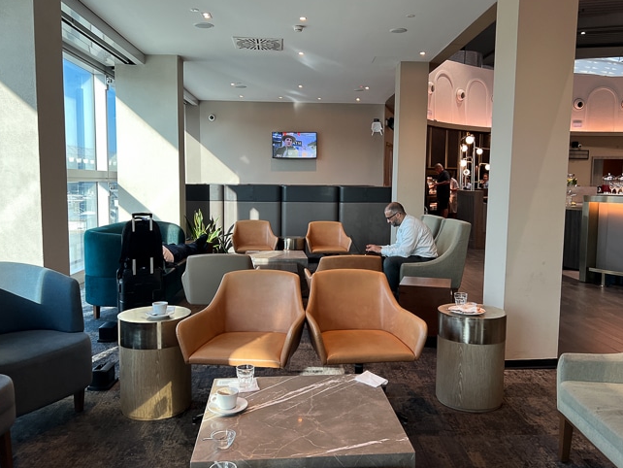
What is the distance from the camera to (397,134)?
818 centimetres

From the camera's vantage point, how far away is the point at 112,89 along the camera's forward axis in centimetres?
853

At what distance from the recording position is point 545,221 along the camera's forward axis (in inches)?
148

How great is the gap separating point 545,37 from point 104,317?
4983 mm

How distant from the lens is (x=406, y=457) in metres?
1.87

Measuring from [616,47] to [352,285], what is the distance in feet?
43.9

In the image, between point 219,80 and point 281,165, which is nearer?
point 219,80

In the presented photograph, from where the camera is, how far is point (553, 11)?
3.65 m

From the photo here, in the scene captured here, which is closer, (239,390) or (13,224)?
(239,390)

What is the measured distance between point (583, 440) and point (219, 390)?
2079 mm

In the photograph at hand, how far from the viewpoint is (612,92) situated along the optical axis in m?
16.0

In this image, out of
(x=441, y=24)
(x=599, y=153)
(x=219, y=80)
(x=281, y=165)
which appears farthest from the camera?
(x=599, y=153)

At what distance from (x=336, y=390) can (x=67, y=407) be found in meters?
1.92

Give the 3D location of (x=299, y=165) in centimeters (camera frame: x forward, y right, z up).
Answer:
(1266, -30, 173)

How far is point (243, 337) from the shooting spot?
3.22 m

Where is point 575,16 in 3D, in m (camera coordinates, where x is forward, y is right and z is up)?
(3.67, 1.97, 1.62)

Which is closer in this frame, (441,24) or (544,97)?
(544,97)

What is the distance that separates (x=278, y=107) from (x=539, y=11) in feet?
30.9

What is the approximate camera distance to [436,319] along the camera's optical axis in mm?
4429

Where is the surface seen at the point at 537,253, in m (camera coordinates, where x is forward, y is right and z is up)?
(3.78, 1.73, -0.15)

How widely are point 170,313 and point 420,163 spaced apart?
19.2ft

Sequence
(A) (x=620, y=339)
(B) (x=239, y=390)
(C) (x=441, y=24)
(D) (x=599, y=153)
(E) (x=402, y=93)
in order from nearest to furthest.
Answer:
(B) (x=239, y=390) < (A) (x=620, y=339) < (C) (x=441, y=24) < (E) (x=402, y=93) < (D) (x=599, y=153)

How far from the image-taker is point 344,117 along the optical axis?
12.6 meters
